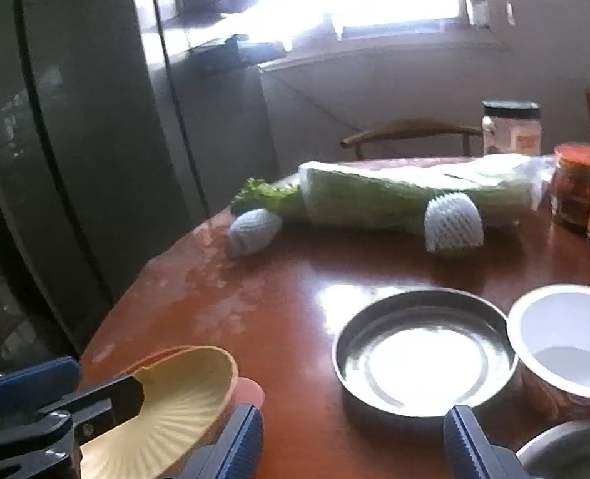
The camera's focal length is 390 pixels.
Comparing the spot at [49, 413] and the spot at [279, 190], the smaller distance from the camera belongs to the spot at [49, 413].
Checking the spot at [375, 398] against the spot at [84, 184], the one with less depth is the spot at [375, 398].
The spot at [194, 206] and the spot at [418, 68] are nine hundred five millimetres apart.
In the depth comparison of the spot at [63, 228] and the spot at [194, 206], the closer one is the spot at [194, 206].
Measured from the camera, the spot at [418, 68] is one thousand two hundred fifty-seven millimetres away.
